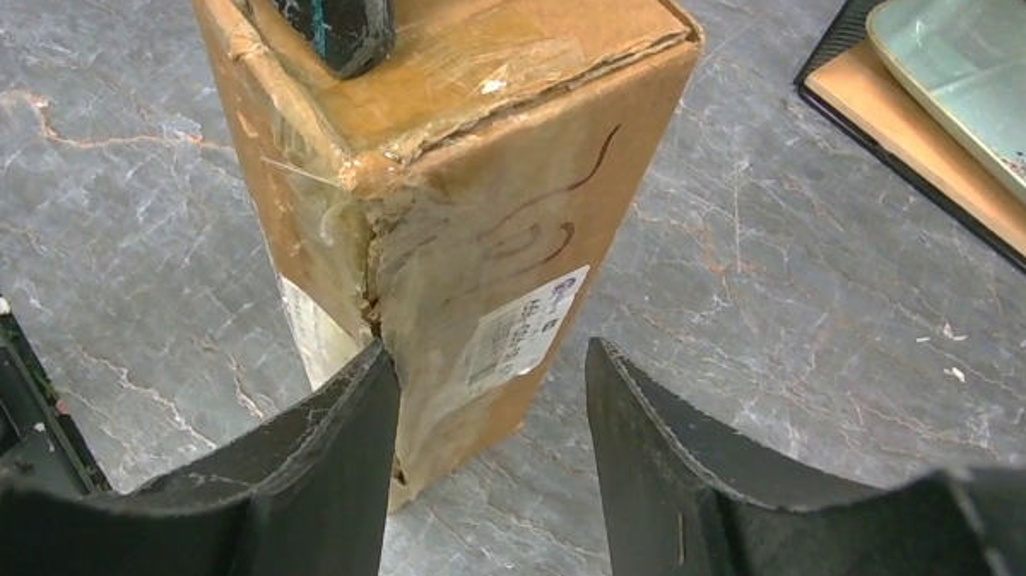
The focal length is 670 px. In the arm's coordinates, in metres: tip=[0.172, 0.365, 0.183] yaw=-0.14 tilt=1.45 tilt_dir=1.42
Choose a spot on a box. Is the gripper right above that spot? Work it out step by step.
Box: at (443, 193)
Spot straight below the gripper: (467, 520)
Gap right in the picture ~ -0.013 m
Gap up in the picture ~ 0.003 m
Picture right, in the arm's axes = (cos(yaw), sin(yaw)) = (cos(-0.14), sin(-0.14)) = (0.990, -0.140)
Picture up, in the arm's axes = (-sin(yaw), cos(yaw)) = (0.140, 0.990)
Move = gap right * picture right + gap up * picture up = -0.013 * (0.990, -0.140) + 0.003 * (0.140, 0.990) = (-0.012, 0.005) m
New position = tip + move = (0.172, 0.365) + (-0.012, 0.005) = (0.160, 0.370) m
Length of the move = sqrt((-0.012)**2 + 0.005**2) = 0.013 m
Lined up (within 0.02 m)? 0.013 < 0.02, so yes
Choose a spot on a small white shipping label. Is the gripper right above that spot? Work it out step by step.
Small white shipping label: at (512, 342)
Spot straight below the gripper: (467, 520)
Gap right in the picture ~ 0.008 m
Gap up in the picture ~ 0.022 m
Picture right, in the arm's axes = (cos(yaw), sin(yaw)) = (cos(-0.14), sin(-0.14)) = (0.990, -0.140)
Picture up, in the arm's axes = (-sin(yaw), cos(yaw)) = (0.140, 0.990)
Move = gap right * picture right + gap up * picture up = 0.008 * (0.990, -0.140) + 0.022 * (0.140, 0.990) = (0.011, 0.021) m
New position = tip + move = (0.172, 0.365) + (0.011, 0.021) = (0.183, 0.386) m
Length of the move = sqrt(0.011**2 + 0.021**2) = 0.024 m
Lined up (within 0.02 m)? 0.024 >= 0.02, so no
